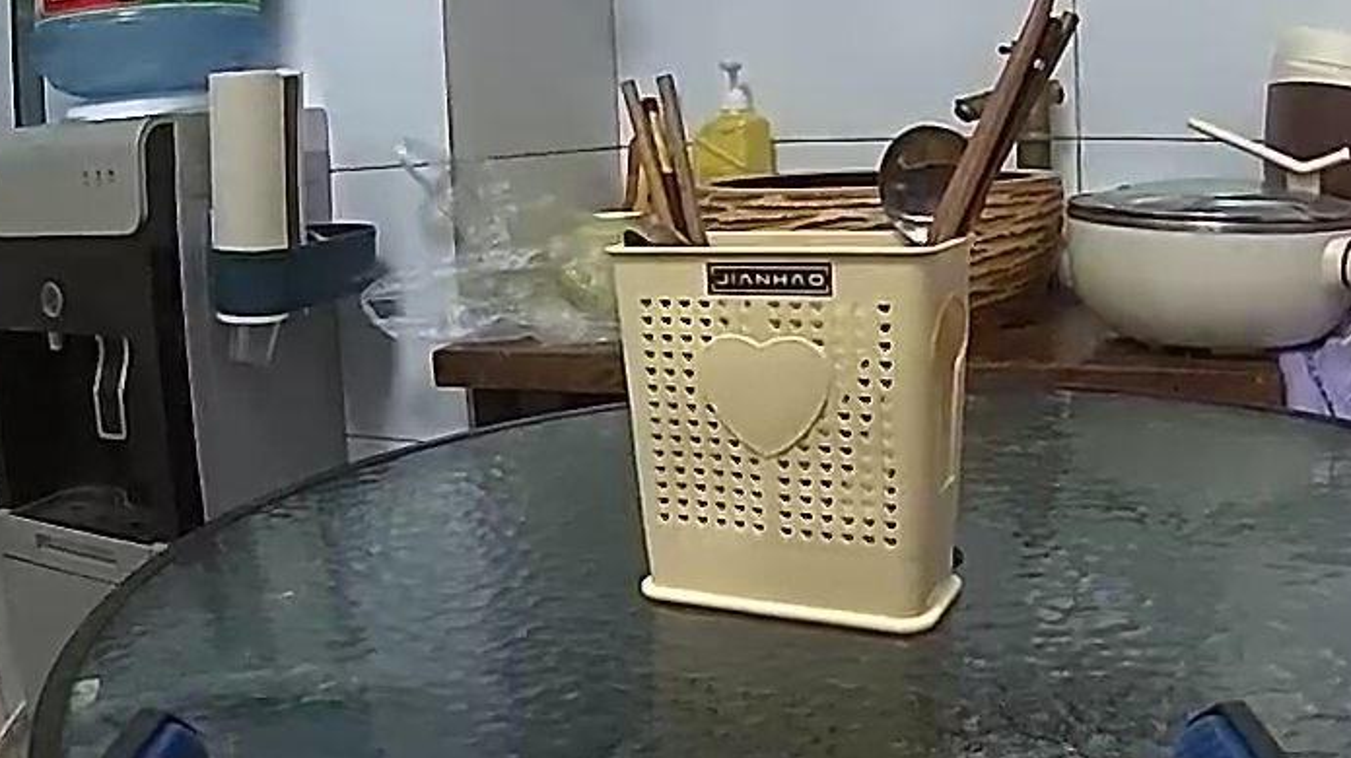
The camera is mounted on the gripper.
1. If this photo were printed on thin paper, held up to a light and viewed from the back, on which side would the white pot at pixel [1213, 261] be: right or left?
left
2. After a vertical flip (top swapped with bottom), which half of the image would the part of the white pot at pixel [1213, 261] be in, left or right?
right
